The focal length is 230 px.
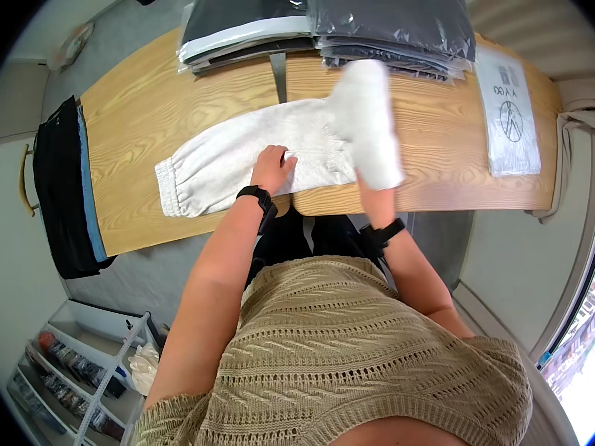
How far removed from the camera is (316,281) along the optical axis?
12.38 inches

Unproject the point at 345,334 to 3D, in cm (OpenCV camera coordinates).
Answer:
(4.5, 10.8, 19.9)

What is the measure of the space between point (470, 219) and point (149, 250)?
7.117 ft

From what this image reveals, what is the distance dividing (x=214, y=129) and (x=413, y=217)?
4.658 feet

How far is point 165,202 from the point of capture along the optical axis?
0.477 meters

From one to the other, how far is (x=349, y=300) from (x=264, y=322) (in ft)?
0.345

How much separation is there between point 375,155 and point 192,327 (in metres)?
0.313

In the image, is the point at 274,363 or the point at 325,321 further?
the point at 325,321

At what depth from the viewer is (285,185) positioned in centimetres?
48.5

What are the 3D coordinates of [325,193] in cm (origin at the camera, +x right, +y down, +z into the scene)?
(6.4, -6.7, 51.4)

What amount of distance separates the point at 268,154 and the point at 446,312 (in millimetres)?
444

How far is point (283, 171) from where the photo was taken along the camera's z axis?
44.6cm

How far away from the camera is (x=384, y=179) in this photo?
0.294 m

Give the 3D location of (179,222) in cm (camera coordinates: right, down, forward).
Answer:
(-31.8, -0.5, 55.6)

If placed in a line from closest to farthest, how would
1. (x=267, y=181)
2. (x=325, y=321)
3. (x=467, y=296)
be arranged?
(x=325, y=321) → (x=267, y=181) → (x=467, y=296)

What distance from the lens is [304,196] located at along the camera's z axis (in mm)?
513

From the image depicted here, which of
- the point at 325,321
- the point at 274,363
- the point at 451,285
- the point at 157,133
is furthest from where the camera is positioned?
the point at 451,285

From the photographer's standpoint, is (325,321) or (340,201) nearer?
(325,321)

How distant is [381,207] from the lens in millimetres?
361

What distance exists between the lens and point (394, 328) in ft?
0.660

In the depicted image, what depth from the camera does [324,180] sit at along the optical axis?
0.482 m

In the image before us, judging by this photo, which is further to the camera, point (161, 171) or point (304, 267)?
point (161, 171)

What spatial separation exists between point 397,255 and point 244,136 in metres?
0.385
